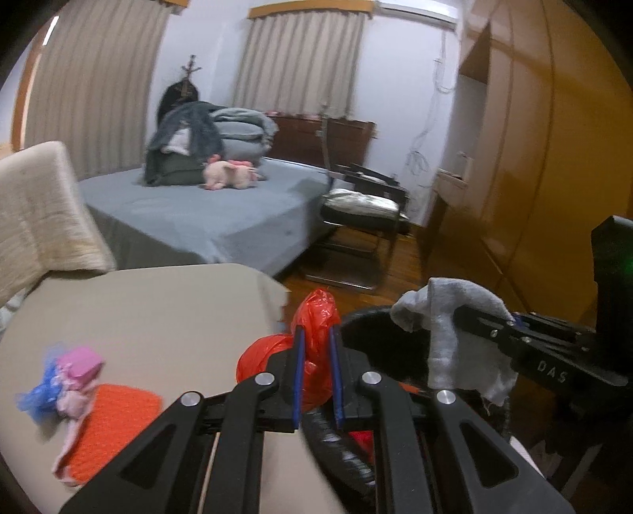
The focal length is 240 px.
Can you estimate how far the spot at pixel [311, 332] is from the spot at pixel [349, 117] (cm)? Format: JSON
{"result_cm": 253.7}

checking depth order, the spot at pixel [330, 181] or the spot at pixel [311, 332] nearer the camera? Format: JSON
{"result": "spot at pixel [311, 332]"}

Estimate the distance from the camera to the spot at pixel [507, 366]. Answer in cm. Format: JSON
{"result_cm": 12.6}

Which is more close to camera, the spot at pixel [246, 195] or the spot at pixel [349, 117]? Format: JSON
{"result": "spot at pixel [246, 195]"}

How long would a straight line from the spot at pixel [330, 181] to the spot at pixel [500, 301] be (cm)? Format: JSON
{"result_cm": 117.1}

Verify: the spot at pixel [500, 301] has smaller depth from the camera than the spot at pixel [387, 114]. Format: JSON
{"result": true}

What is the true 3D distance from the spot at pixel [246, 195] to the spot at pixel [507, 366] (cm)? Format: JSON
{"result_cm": 115.6}

